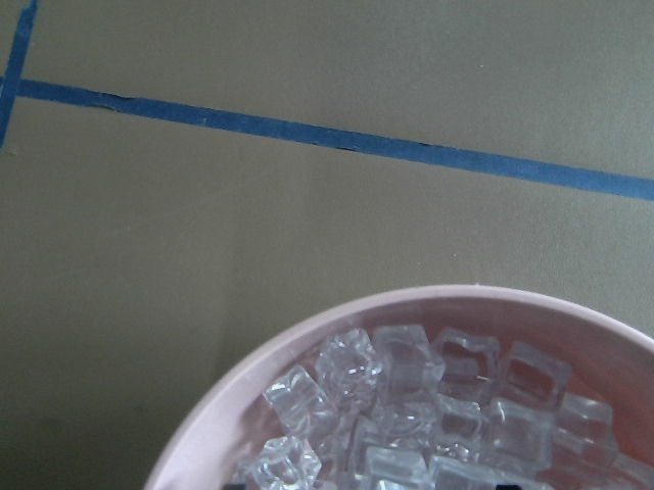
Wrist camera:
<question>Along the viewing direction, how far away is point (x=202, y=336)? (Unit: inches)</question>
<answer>about 9.5 inches</answer>
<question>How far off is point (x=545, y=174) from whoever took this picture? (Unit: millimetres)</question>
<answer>about 234 millimetres</answer>
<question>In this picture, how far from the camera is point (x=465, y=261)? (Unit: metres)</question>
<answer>about 0.234 metres</answer>
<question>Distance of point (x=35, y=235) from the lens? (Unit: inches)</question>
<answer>about 10.0 inches</answer>
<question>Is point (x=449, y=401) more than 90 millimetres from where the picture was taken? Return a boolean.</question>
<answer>true</answer>
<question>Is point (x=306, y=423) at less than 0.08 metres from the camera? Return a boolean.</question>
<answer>false</answer>
